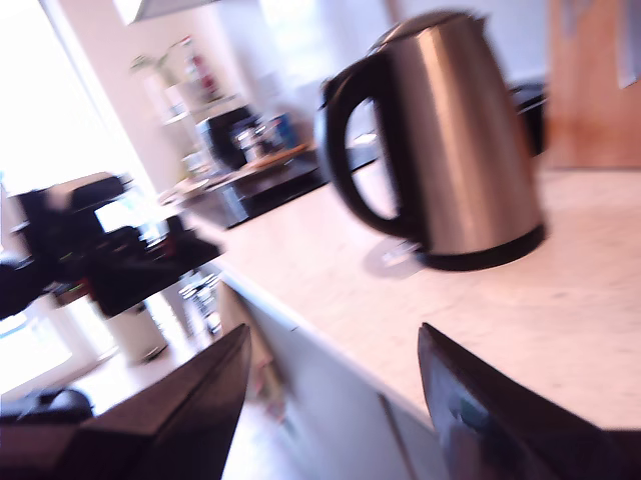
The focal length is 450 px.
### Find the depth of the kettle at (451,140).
Estimated at 44 cm.

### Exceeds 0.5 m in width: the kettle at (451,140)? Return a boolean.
false

